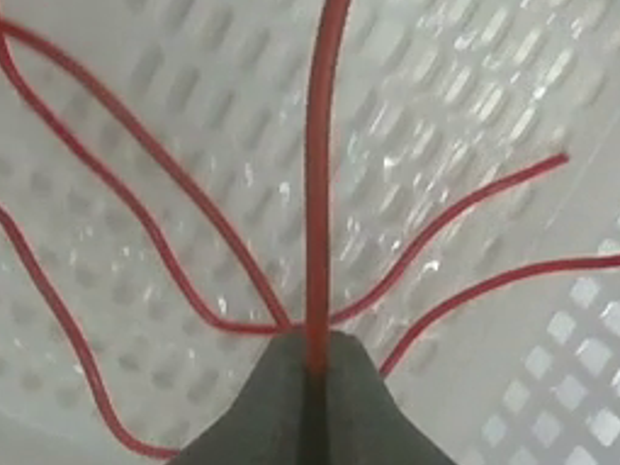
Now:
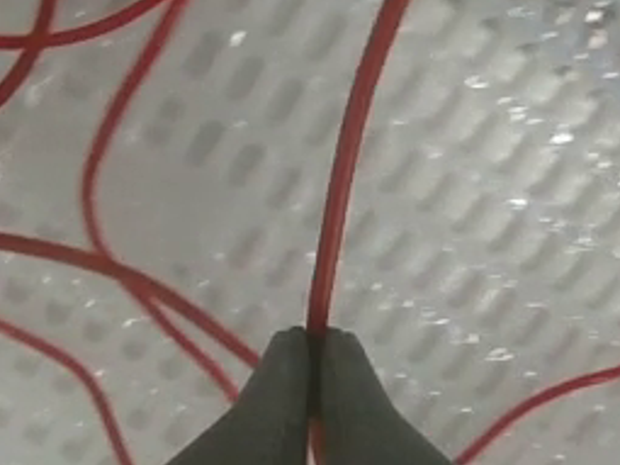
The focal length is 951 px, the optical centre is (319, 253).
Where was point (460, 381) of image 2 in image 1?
[367, 206]
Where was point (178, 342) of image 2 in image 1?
[87, 172]
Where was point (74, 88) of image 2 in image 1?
out of view
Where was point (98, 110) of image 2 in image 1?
out of view
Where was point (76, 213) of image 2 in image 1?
out of view
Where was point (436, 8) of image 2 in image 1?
out of view
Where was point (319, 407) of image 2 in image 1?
on the gripper
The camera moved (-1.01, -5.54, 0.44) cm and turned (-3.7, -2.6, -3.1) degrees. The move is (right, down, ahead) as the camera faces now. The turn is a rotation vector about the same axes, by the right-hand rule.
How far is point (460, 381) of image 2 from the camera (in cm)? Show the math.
Match in image 1: (367, 206)
Lens distortion: small
Corrected for the turn = (367, 206) rotated by (3.7, 2.6, 3.1) degrees = (415, 148)
Parallax in y = 148 - 381 = -233 px
Pixels from centre = 148 - 253 = -105 px
Depth = (focal length × move down - pixels from centre × move ahead) / parallax = (951 × (-5.54) - (-105) × 0.44) / (-233) = (-5268.54 - (-46.2)) / (-233) = -5222.34 / (-233) = 22.4 cm
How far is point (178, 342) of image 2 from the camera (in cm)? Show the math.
Match in image 1: (87, 172)
Lens distortion: small
Corrected for the turn = (87, 172) rotated by (3.7, 2.6, 3.1) degrees = (137, 100)
Parallax in y = 100 - 342 = -242 px
Pixels from centre = 100 - 253 = -153 px
Depth = (focal length × move down - pixels from centre × move ahead) / parallax = (951 × (-5.54) - (-153) × 0.44) / (-242) = (-5268.54 - (-67.32)) / (-242) = -5201.22 / (-242) = 21.5 cm
